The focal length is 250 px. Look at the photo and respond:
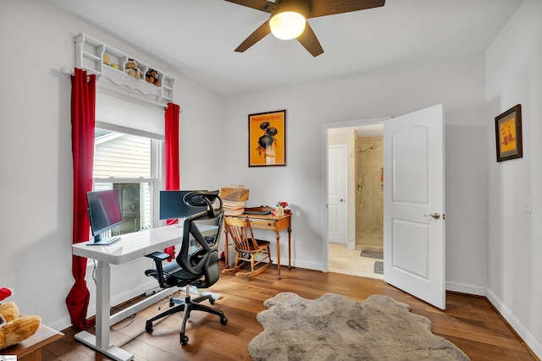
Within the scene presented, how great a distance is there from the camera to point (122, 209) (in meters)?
2.72

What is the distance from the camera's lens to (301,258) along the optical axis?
3.76m

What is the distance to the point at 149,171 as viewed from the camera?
3.03 m

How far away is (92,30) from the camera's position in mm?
2357

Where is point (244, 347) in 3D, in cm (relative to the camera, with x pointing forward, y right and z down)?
(193, -21, 131)

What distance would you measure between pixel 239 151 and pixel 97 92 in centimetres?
219

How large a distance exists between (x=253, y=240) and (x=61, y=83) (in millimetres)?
2585

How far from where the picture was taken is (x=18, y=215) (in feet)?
6.23

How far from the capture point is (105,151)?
8.31 feet

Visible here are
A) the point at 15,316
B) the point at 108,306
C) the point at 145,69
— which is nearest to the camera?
the point at 15,316

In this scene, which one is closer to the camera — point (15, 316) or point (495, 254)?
point (15, 316)

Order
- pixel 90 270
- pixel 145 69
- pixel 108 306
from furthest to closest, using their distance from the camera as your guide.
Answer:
pixel 145 69 → pixel 90 270 → pixel 108 306

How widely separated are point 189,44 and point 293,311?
2.99 metres

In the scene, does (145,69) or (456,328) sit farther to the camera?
(145,69)

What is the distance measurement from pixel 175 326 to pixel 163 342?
8.5 inches

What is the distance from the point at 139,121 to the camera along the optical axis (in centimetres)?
280

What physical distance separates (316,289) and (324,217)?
3.33 feet

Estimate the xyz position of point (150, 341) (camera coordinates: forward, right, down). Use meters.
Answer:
(2.01, -0.98, 1.31)

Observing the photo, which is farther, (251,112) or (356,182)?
(356,182)

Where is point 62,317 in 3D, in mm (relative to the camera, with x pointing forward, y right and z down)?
(2137, -1801, 1184)

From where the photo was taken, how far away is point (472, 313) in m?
2.45

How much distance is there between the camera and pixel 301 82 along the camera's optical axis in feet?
12.3

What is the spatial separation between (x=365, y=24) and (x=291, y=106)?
5.36 ft
